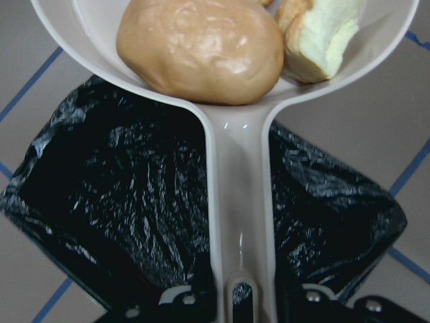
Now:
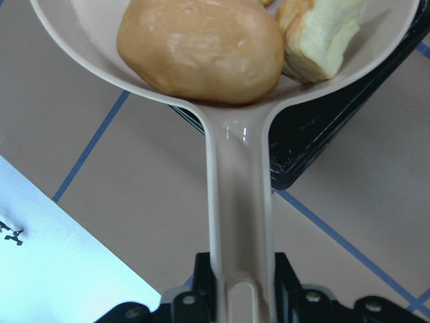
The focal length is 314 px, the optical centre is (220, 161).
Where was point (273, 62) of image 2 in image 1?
moved
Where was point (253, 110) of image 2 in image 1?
moved
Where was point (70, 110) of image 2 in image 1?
out of view
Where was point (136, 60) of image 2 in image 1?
moved
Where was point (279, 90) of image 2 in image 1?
moved
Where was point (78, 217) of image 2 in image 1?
out of view
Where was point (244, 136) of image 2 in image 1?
moved
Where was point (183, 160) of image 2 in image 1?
out of view
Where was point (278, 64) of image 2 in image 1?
moved
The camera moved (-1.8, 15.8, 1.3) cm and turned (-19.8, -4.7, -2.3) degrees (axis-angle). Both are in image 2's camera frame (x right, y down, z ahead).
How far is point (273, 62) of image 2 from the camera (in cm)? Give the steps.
Match in image 1: it moved, so can't triangulate
Depth by eye ≈ 16.1 cm
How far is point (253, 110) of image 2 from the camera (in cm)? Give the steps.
Match in image 1: it moved, so can't triangulate
Depth by eye ≈ 15.1 cm
